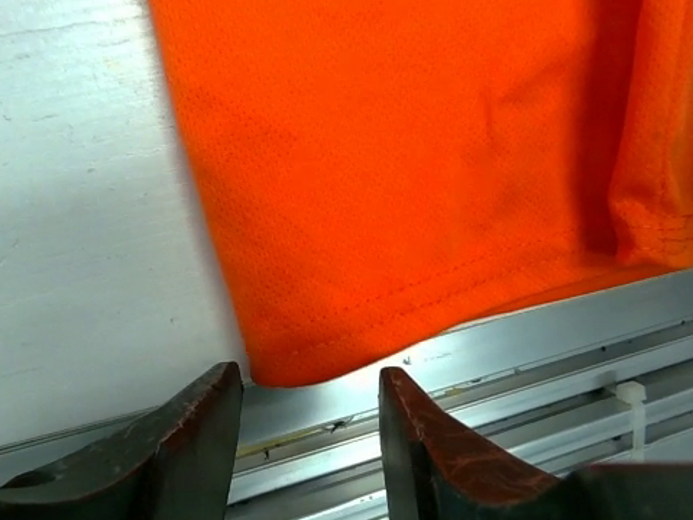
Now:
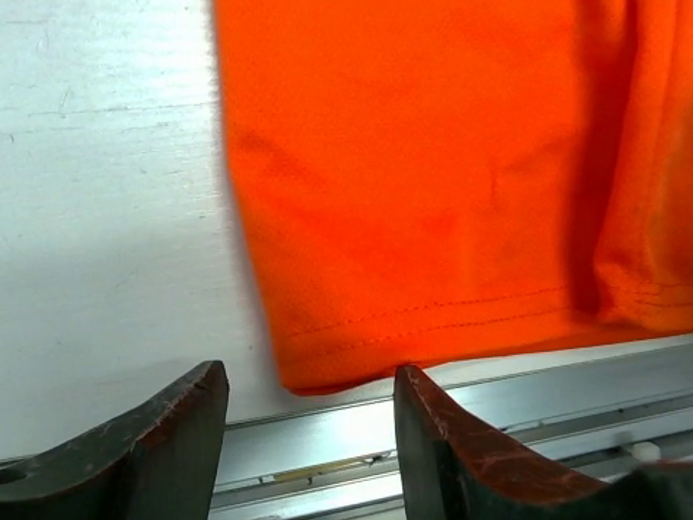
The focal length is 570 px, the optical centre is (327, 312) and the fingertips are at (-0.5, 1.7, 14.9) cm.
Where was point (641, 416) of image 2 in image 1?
[625, 353]
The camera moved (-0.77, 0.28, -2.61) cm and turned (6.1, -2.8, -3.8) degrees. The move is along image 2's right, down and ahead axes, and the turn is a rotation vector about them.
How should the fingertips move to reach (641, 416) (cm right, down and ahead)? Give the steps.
In image 1: (625, 353)
Lens distortion: small
Without the rotation = (625, 353) rotated by (-6.1, 2.8, 3.8) degrees = (661, 438)
Shift in y = 438 - 416 = 22 px
Pixels from centre = 438 - 312 = 126 px
Depth = (focal length · move down - pixels from centre · move ahead) / shift = (570 · 0.28 - 126 · (-2.61)) / 22 = (159.6 - (-328.86)) / 22 = 488.46 / 22 = 22.2 cm
Right of the camera ≈ 12.4 cm
Down from the camera ≈ 4.1 cm
Offset = (right, down, depth) - fingertips = (12.4, 4.1, 22.2) - (-0.5, 1.7, 14.9) = (12.9, 2.4, 7.3) cm
Is that point where the fingertips would close? no
